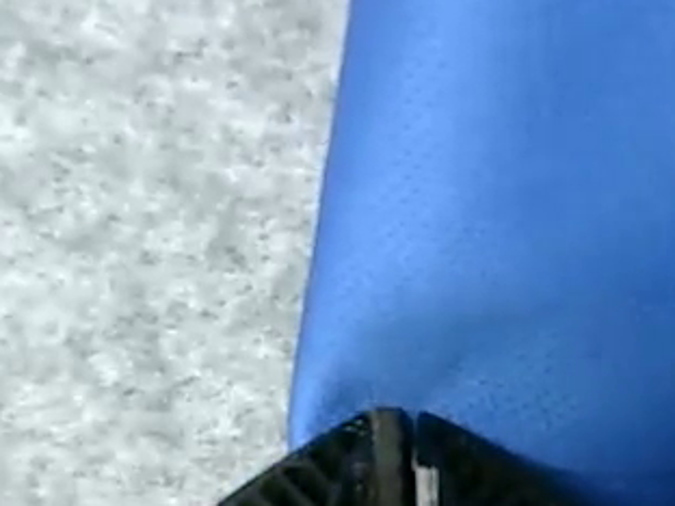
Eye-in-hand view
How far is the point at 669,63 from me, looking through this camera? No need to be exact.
0.11 m

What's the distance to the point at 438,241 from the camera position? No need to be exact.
0.11 m

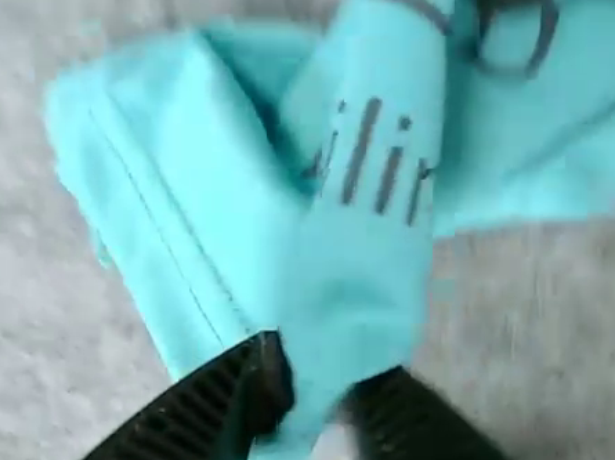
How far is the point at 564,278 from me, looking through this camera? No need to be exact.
0.21 m

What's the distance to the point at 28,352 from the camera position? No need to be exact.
0.22 m

